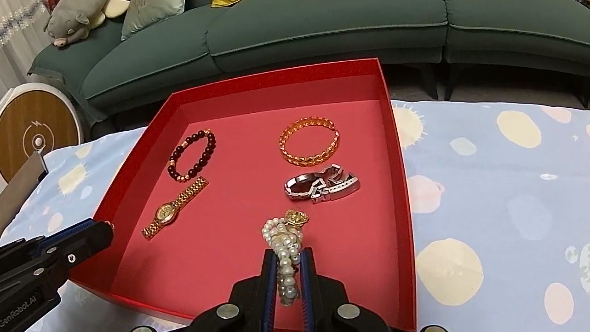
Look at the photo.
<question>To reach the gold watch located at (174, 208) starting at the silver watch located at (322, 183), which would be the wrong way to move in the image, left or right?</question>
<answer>right</answer>
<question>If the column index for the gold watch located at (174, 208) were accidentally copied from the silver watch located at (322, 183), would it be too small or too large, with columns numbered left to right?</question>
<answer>too large</answer>
